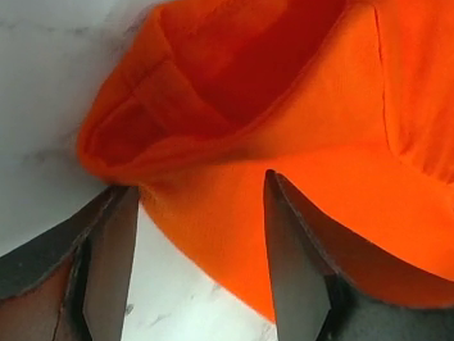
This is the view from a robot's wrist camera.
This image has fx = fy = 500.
**Question:** If the hand keeps moving straight where it points, how far until the fingertips are level with the bright orange short-sleeved cloth t-shirt near (x=413, y=72)?
[A] 47 mm
[B] 80 mm
**Answer:** [B] 80 mm

**Question:** In which direction and by how much should the end effector translate sideways to align with the bright orange short-sleeved cloth t-shirt near (x=413, y=72)?
[A] 96 mm right
[B] 96 mm left
**Answer:** [A] 96 mm right

